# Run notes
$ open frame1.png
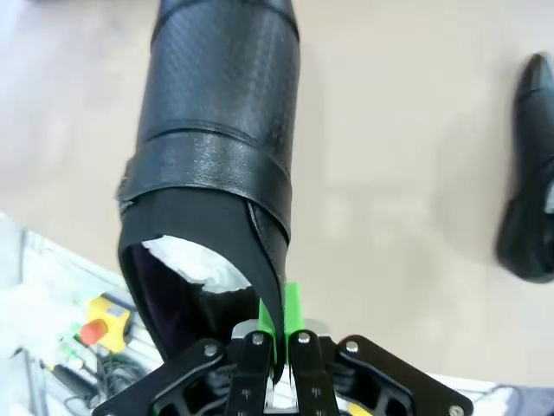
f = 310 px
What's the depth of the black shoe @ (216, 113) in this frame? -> Approx. 10.1 cm.
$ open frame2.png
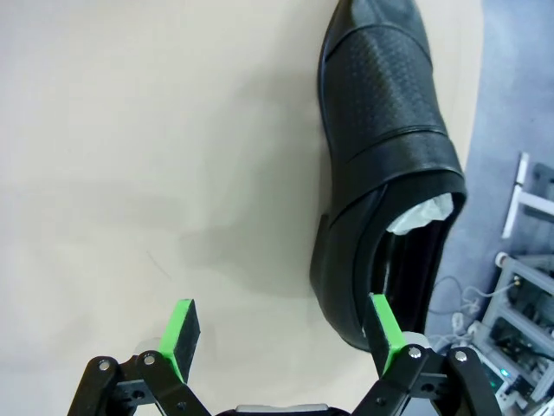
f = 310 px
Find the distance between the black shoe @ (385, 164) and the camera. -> Approx. 15.1 cm.
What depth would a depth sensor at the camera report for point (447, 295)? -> Approx. 154.2 cm.
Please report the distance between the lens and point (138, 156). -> Approx. 19.8 cm.
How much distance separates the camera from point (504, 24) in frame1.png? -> Approx. 27.2 cm.
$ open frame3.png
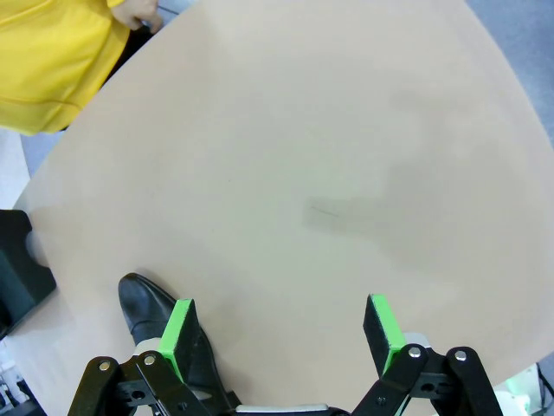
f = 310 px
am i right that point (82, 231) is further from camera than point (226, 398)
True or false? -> True.
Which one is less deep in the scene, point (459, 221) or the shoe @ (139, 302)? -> Point (459, 221).
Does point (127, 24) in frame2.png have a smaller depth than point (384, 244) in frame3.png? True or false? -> True.
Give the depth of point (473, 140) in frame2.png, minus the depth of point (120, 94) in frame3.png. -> 92.2 cm.
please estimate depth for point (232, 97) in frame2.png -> Approx. 20.1 cm.
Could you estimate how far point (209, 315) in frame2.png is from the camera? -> Approx. 24.4 cm.
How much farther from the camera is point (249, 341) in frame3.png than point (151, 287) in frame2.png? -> 13.0 cm.
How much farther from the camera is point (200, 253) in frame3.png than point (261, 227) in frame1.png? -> 25.8 cm.
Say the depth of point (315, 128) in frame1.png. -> Approx. 31.6 cm.
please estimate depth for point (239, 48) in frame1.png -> Approx. 10.8 cm.
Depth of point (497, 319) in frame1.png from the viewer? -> Approx. 30.3 cm.
